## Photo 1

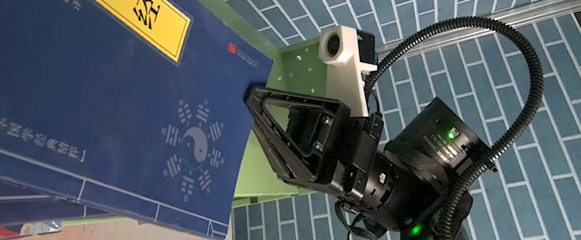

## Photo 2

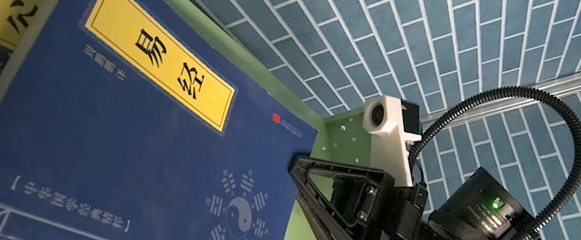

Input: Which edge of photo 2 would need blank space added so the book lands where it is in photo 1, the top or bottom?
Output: Bottom.
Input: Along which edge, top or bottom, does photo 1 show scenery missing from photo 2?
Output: Bottom.
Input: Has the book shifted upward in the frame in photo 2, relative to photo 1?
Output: No.
